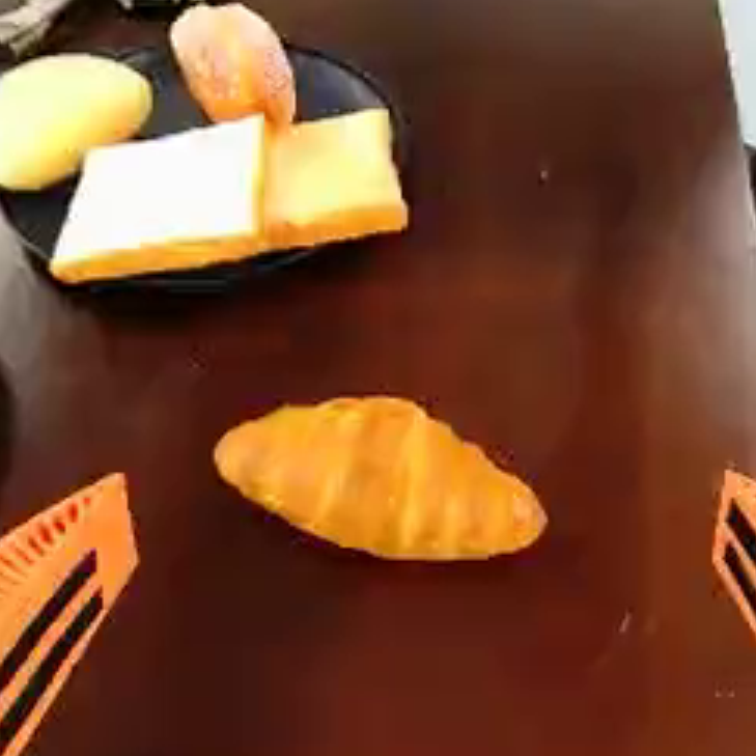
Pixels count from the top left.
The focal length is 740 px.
If you measured the golden croissant with a tape, what would you get along its longest side?
=> 0.126m.
Could you tell me the width of the golden croissant?
=> 0.065m.
i need the depth for the table
=> 0.416m.
So how far away from us is the golden croissant in this picture?
=> 0.295m.
Tell me the distance from the viewpoint to the black plate.
=> 0.404m.
